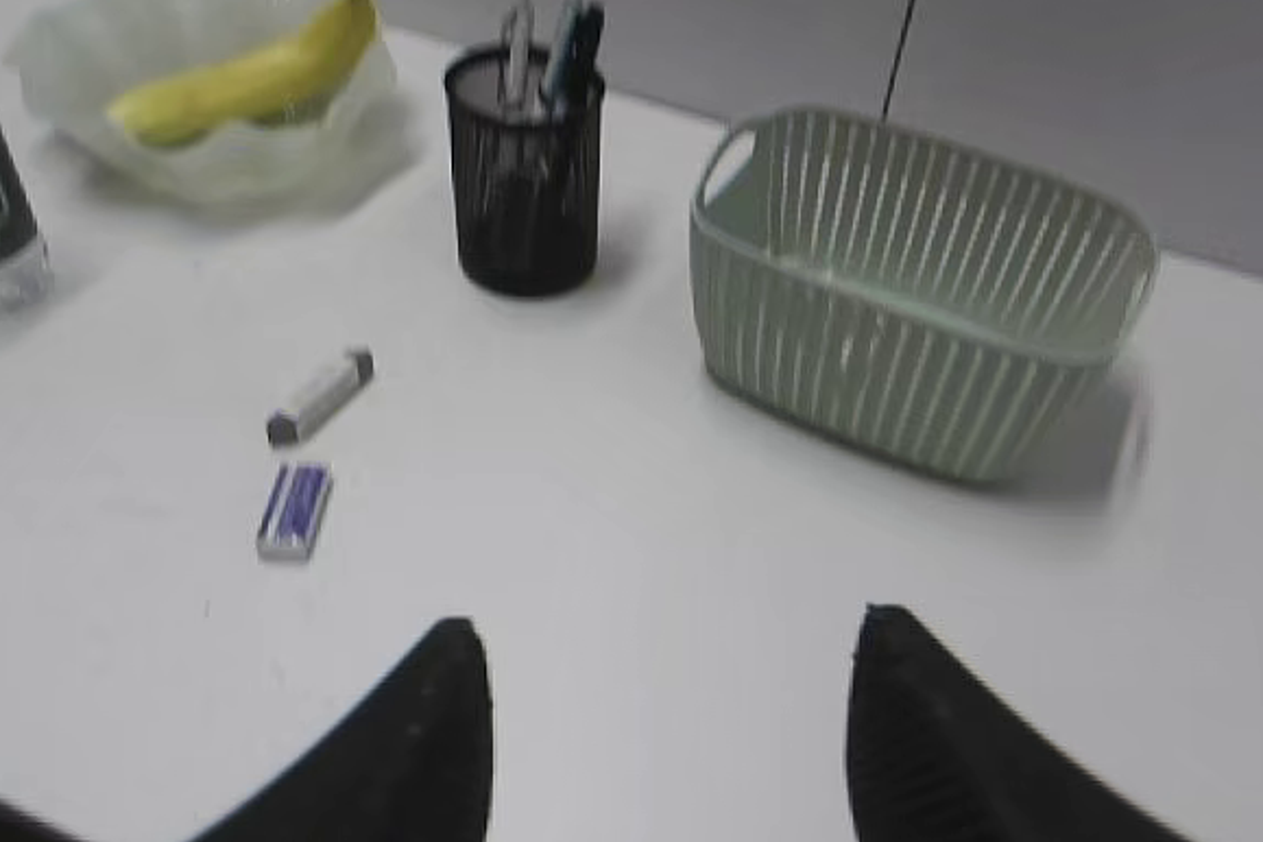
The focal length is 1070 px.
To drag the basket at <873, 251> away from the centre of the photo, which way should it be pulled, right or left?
right
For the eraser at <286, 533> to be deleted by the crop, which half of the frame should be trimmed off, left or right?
left
